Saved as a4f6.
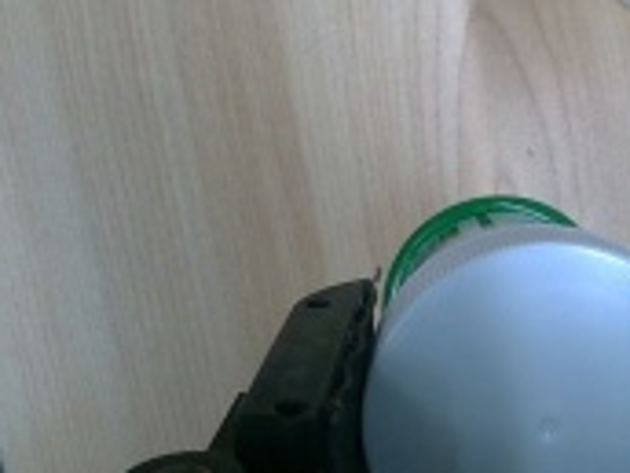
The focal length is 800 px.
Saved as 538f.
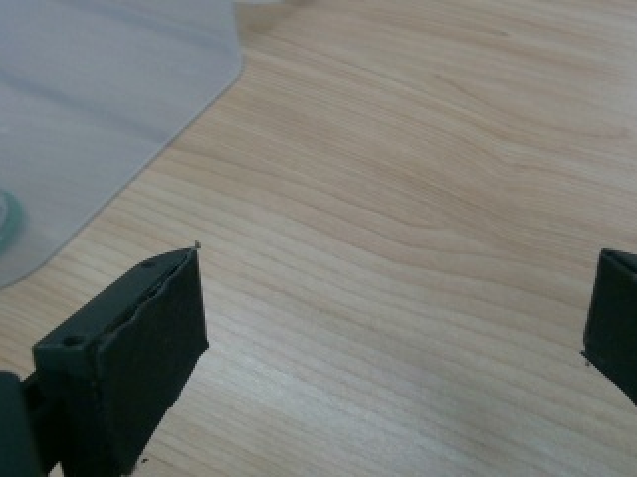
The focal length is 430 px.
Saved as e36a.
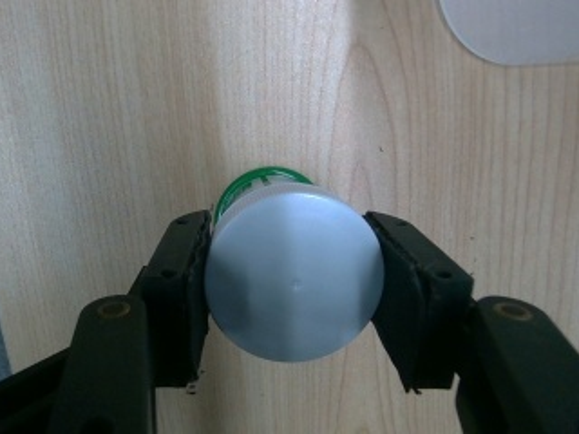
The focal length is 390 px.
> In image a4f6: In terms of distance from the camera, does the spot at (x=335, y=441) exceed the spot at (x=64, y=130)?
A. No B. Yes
A
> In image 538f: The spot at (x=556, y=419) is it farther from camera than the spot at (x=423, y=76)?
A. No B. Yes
A
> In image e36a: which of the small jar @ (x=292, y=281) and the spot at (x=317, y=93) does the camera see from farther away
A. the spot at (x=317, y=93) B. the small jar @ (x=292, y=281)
A
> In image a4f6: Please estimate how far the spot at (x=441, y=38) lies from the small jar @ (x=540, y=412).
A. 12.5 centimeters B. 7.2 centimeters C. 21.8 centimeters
A
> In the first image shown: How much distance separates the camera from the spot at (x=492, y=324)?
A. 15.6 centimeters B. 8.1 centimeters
B
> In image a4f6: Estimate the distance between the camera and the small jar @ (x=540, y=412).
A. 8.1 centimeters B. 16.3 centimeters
A
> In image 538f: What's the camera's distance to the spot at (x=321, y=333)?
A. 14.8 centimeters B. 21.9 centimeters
A
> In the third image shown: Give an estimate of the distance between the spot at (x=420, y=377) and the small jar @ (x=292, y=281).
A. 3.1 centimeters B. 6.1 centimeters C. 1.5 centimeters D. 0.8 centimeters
A
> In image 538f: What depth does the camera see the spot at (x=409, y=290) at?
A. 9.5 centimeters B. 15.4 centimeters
B
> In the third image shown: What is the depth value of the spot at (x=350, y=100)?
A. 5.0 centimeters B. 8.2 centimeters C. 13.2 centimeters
C
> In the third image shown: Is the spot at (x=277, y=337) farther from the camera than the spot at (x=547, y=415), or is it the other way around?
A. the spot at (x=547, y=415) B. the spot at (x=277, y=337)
B
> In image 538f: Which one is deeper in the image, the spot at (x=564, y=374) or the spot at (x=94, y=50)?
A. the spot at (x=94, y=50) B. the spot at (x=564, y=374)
A
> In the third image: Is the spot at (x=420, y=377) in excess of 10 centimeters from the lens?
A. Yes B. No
B
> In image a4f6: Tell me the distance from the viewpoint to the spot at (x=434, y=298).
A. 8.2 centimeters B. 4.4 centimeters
A
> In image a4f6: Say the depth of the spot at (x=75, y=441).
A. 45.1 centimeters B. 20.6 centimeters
B
